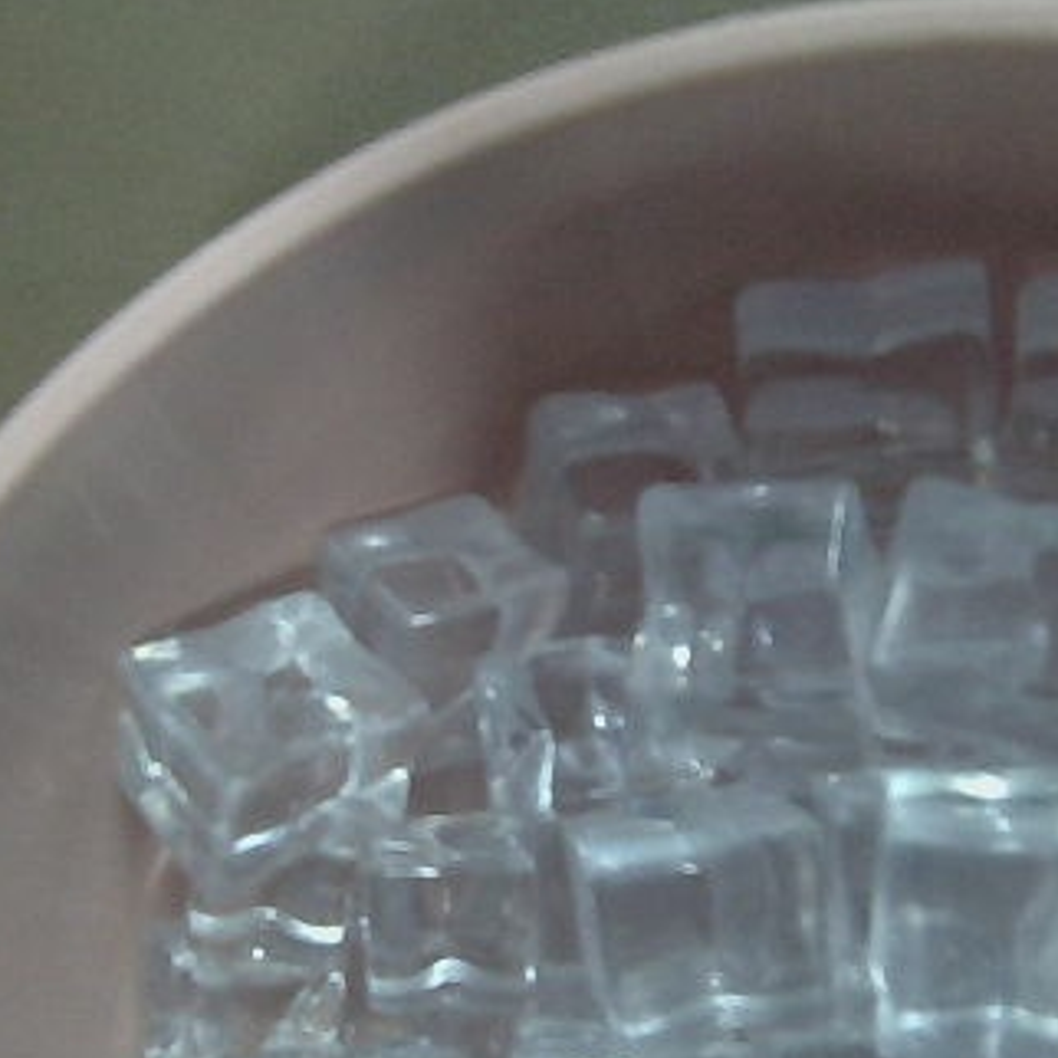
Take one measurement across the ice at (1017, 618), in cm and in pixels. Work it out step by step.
Physical size ~ 2.4 cm
Edge pixels: (1001, 753), (1031, 508)
Apparent size = sqrt((1031 - 1001)**2 + (753 - 508)**2) = 247 px
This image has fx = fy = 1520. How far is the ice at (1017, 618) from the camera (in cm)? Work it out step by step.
Depth = focal length * physical size / apparent size = 1520 * 2.4 / 247 = 14.8 cm
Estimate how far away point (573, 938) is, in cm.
15.8
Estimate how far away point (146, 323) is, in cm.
10.9
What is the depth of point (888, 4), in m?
0.106
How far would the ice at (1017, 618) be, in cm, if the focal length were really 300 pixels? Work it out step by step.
Depth = focal length * physical size / apparent size = 300 * 2.4 / 247 = 2.9 cm
